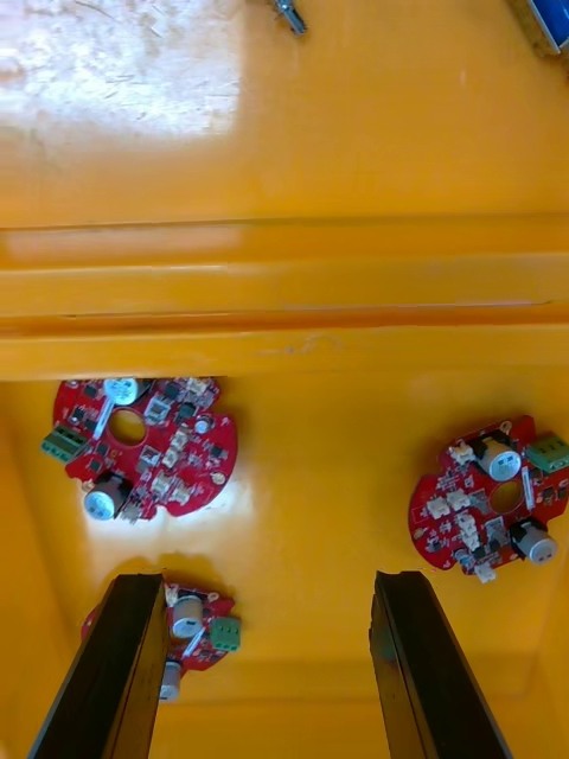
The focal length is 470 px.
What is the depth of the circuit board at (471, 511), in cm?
24.1
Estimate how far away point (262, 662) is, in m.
0.301
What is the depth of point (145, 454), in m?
0.224
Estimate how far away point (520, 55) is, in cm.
17.1
